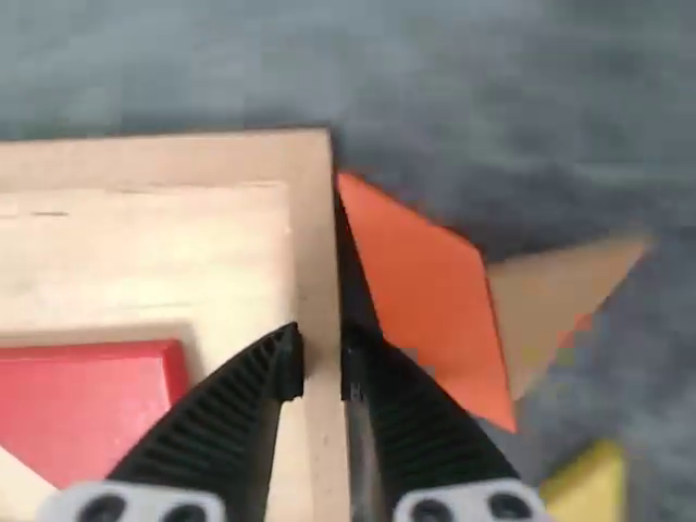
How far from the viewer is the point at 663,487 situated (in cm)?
12.9

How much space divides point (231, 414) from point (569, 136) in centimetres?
8.7

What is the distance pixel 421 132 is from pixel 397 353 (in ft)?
0.16

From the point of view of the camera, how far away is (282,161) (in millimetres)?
101

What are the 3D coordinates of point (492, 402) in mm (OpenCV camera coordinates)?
(31, 33, 113)

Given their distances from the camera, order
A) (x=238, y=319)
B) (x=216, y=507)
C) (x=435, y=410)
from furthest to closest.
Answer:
(x=238, y=319) > (x=435, y=410) > (x=216, y=507)

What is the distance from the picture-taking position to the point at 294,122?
10.4cm

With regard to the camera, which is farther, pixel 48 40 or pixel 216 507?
pixel 48 40

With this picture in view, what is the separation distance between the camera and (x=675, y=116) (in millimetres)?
101

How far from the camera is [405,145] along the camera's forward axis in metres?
0.10

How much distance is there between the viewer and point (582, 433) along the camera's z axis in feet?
0.41

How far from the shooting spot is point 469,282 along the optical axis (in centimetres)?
10.5

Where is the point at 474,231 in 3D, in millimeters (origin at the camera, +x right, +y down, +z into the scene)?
(26, -7, 110)

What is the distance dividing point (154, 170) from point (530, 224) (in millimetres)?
81

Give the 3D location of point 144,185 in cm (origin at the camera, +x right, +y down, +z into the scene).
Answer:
(-4.4, -1.6, 10.1)

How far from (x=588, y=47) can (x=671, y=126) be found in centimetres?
2.4

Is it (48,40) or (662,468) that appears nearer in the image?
(48,40)

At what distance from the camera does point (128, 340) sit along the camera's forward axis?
0.390ft

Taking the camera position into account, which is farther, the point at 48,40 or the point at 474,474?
the point at 48,40

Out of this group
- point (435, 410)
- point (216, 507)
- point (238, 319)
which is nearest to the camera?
point (216, 507)

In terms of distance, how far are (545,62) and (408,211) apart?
40mm

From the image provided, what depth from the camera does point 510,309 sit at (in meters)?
0.11

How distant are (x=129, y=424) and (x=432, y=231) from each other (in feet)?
0.28
